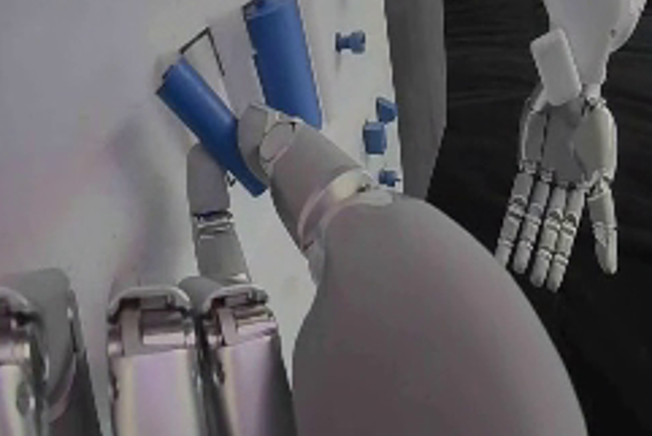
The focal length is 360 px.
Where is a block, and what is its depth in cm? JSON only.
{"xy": [280, 44], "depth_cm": 15.5}
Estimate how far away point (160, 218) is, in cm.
14.5
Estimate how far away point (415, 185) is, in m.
0.55
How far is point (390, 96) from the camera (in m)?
0.38
